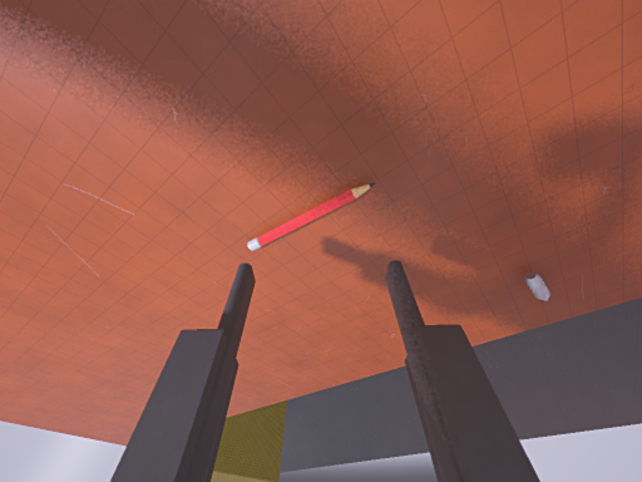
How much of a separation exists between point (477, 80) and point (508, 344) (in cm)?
201.1

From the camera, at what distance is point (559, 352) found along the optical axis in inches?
66.00

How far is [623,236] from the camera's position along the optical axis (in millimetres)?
206

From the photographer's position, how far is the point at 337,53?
0.13m

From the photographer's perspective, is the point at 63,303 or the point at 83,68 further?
the point at 63,303

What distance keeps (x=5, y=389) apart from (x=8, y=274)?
14.95 inches

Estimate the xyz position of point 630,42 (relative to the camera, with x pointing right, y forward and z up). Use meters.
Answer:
(0.156, 0.126, 0.100)

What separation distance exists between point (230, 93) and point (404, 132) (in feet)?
0.35

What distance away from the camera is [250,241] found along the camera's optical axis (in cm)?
20.7

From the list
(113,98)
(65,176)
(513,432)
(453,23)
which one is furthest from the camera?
(65,176)

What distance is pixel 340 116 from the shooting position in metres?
0.15

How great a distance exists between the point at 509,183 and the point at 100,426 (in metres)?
0.87

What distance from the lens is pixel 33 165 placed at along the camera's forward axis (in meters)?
0.17

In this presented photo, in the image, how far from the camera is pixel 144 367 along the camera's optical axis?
37.0 centimetres

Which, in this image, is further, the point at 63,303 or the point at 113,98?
the point at 63,303

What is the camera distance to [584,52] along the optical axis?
129 millimetres

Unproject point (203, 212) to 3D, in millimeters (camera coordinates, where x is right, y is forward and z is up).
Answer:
(-91, 194, 22)

